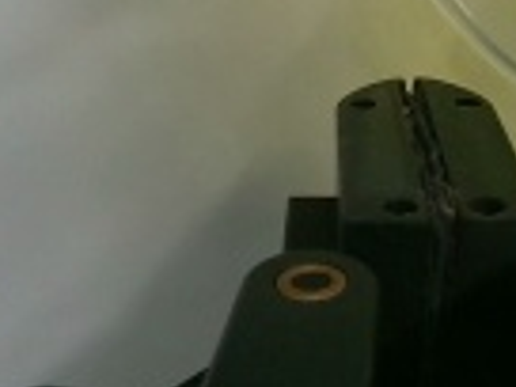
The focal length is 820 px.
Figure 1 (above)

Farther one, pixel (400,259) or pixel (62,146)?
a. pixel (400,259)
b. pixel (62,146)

b.

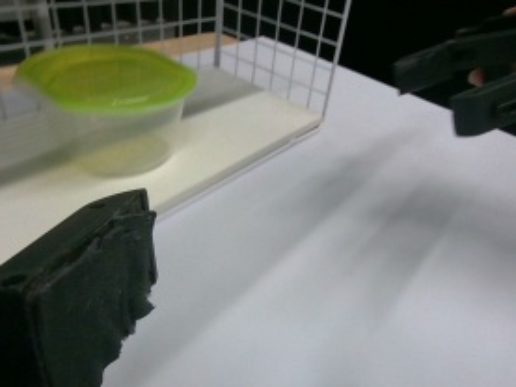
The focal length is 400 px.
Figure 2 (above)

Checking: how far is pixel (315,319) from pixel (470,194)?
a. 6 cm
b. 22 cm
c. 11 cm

b.

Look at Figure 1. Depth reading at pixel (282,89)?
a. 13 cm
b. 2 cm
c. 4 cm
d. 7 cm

a.

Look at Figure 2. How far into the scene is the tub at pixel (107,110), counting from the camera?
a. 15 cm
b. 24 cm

b.

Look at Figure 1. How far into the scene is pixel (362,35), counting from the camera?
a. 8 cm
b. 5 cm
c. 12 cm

c.

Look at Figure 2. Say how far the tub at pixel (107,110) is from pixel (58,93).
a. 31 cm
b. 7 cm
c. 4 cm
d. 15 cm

c.

